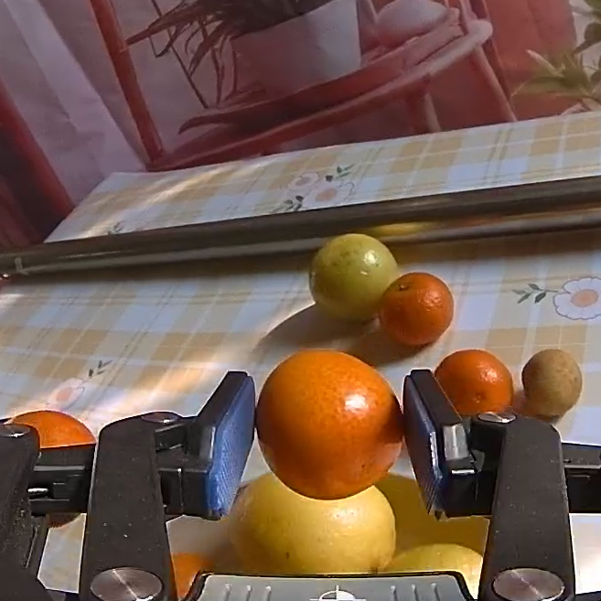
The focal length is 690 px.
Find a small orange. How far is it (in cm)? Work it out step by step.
Position in the image: (418, 303)
Opposite edges: (408, 345), (425, 274)
Size in pixels = √((425 − 408)² + (345 − 274)²) = 73 px
Real size ≈ 3.6 cm
Depth = focal length × real size / size in pixels = 690 × 3.6 / 73 = 34.0 cm
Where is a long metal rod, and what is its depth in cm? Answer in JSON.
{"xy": [505, 208], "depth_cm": 36.5}
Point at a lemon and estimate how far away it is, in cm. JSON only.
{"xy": [286, 533], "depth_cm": 21.3}
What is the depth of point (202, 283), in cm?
46.5
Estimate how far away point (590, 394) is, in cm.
27.3
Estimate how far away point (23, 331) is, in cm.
50.8
